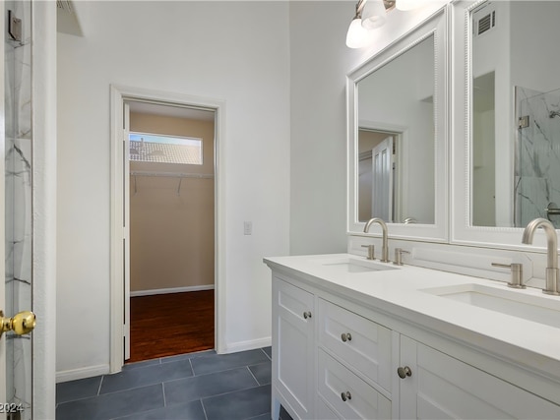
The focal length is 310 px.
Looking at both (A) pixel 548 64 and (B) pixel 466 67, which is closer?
(A) pixel 548 64

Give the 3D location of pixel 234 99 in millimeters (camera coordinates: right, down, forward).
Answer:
(-376, -919, 2558)

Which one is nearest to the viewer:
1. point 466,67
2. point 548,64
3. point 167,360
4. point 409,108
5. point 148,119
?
point 548,64

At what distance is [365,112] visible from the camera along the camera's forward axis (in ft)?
6.20

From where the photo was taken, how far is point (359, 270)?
5.58ft

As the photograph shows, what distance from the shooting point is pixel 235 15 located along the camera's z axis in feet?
8.43

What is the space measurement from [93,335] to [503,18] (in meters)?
2.89

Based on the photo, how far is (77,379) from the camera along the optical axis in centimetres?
211

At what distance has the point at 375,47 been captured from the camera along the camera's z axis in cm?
177

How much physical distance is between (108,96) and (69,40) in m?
0.41

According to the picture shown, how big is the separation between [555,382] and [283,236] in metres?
2.24

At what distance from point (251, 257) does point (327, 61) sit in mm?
1643

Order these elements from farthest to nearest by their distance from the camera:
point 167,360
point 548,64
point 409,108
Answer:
point 167,360 > point 409,108 > point 548,64

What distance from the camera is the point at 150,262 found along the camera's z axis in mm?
4242

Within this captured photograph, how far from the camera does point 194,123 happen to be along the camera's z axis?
173 inches

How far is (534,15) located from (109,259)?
8.63 ft

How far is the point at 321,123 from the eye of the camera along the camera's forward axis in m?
2.33

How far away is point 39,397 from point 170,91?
203 cm

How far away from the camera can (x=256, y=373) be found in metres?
2.18

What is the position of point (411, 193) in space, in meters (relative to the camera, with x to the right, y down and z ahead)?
(0.68, -0.09, 1.57)

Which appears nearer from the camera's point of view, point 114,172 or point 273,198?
point 114,172

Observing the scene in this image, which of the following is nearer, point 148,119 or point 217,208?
point 217,208

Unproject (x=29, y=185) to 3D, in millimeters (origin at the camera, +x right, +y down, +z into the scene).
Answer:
(-854, -84, 1050)
